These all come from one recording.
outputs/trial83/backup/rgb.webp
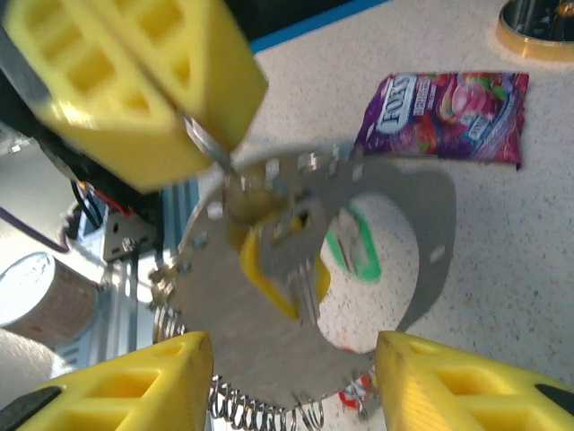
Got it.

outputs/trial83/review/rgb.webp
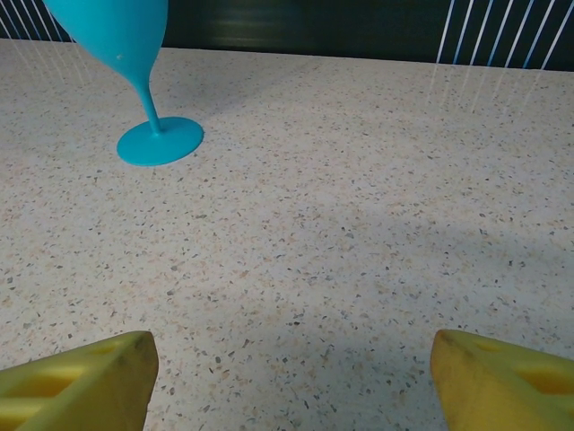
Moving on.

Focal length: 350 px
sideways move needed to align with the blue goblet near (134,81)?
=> 11.8 centimeters to the left
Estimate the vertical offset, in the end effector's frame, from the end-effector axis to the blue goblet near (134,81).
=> 4.9 centimeters up
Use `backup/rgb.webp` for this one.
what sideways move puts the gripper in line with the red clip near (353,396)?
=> 4.5 centimeters to the right
